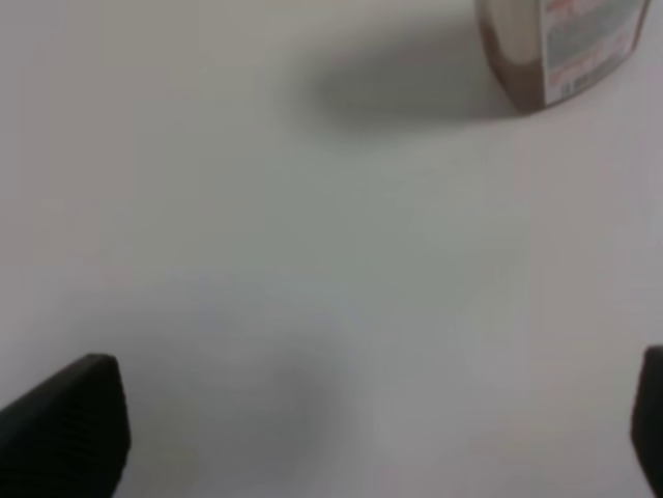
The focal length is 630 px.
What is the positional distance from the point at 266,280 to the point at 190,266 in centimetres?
4.4

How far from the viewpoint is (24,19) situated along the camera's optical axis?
15.10 inches

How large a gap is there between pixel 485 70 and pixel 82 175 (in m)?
0.221

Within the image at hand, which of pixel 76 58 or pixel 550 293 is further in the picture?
pixel 76 58

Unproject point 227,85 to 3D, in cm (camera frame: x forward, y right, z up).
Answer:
(33.1, -5.4, 8.4)

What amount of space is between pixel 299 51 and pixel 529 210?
0.141 m

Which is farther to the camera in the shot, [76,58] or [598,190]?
[76,58]

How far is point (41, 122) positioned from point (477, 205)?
9.97 inches

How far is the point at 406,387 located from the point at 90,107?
234 millimetres

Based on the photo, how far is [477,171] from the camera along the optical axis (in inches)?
10.98

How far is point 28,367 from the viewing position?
0.341 meters

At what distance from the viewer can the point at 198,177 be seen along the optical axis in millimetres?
327

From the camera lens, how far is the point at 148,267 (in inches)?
12.89

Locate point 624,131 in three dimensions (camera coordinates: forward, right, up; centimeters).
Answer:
(26.1, 12.1, 4.7)

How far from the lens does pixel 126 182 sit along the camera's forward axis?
34.1 centimetres

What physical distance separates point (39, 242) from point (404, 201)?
0.207 meters

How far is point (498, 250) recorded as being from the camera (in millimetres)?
269

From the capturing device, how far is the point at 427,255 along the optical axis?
0.279 metres

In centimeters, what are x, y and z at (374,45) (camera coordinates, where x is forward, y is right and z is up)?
(30.8, 2.1, 9.7)

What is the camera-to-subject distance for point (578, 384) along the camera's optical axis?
0.249 m

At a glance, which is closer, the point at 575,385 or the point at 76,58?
the point at 575,385
